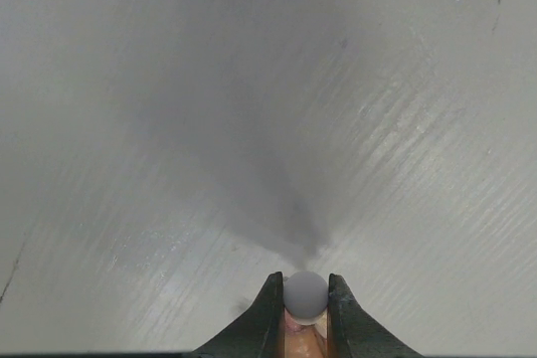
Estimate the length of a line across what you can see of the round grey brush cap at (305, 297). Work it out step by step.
Actual size ≈ 1.7 cm
Opposite edges: (305, 272), (305, 323)
Size in pixels = 323 − 272 = 51 px
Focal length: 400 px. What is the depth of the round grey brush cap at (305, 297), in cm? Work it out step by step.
Distance from the camera = focal length × actual size ÷ size in pixels = 400 × 1.7 ÷ 51 = 13.3 cm
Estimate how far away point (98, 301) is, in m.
0.164
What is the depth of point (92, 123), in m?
0.129
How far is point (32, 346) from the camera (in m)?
0.173
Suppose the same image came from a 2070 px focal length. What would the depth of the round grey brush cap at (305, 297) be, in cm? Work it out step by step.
Distance from the camera = focal length × actual size ÷ size in pixels = 2070 × 1.7 ÷ 51 = 69.0 cm
